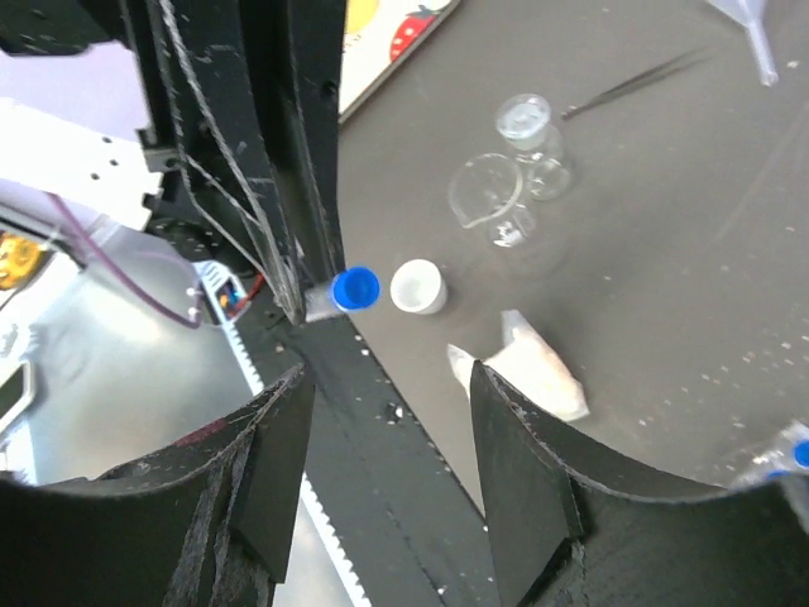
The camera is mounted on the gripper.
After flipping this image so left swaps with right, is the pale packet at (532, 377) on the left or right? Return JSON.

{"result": "left"}

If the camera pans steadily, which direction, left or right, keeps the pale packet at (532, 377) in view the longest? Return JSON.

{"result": "right"}

